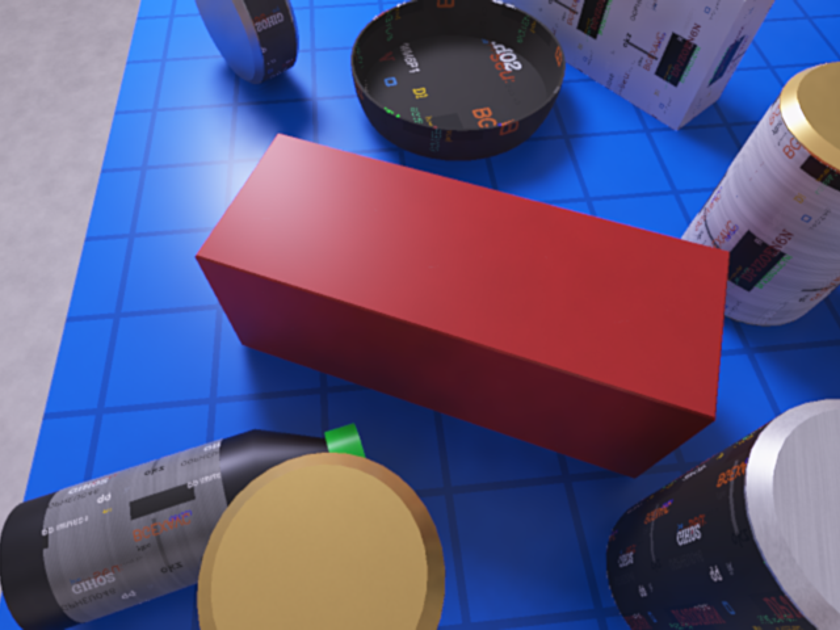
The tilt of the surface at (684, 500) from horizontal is 90 degrees.
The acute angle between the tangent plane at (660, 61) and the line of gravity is 0 degrees.
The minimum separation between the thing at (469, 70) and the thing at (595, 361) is 3.2 in.
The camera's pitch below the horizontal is 59 degrees.
